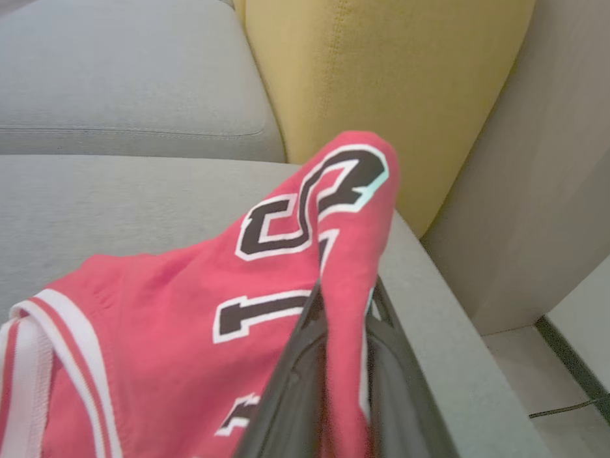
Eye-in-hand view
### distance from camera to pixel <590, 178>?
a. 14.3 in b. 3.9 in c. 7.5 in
a

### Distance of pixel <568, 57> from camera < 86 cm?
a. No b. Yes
b

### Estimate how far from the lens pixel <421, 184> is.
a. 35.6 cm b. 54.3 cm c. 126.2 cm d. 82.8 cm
b

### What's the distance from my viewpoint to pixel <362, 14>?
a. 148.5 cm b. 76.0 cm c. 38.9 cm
c

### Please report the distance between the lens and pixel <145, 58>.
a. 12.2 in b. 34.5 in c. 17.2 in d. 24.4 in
d

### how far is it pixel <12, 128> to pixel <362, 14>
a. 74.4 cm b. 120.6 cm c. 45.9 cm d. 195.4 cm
c

